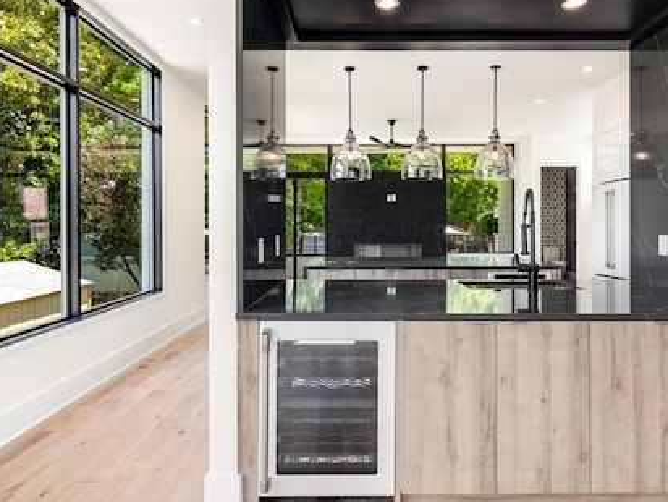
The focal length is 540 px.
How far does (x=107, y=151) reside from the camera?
465cm

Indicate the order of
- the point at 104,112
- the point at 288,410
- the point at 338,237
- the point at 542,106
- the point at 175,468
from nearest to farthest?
the point at 288,410
the point at 175,468
the point at 104,112
the point at 542,106
the point at 338,237

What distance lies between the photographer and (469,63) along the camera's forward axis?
15.1ft

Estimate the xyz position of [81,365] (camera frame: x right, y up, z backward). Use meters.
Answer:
(-1.84, -0.83, -4.06)

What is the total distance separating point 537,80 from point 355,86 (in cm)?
179

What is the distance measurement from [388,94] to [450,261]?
1931 millimetres

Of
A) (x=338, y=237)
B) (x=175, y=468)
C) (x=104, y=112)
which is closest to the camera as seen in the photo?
(x=175, y=468)

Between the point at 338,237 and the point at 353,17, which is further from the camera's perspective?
the point at 338,237

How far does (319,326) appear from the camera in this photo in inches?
90.0

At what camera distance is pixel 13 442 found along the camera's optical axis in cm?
317

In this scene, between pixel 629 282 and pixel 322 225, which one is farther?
pixel 322 225

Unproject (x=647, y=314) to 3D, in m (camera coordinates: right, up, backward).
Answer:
(1.30, -0.26, -2.18)

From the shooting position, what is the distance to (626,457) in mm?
2217

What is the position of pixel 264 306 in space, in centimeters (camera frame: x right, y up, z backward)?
(-30, -24, -241)

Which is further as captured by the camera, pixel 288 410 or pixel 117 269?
pixel 117 269

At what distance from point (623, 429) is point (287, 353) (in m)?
1.44

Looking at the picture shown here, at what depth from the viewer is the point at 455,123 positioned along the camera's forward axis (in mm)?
7201

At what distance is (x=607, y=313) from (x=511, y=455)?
2.34 ft

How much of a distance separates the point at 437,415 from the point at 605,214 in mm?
3778

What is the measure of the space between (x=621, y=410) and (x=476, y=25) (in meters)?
2.15

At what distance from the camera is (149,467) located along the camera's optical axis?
2820 millimetres

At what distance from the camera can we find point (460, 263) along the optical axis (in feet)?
18.7

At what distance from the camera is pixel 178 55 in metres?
5.15
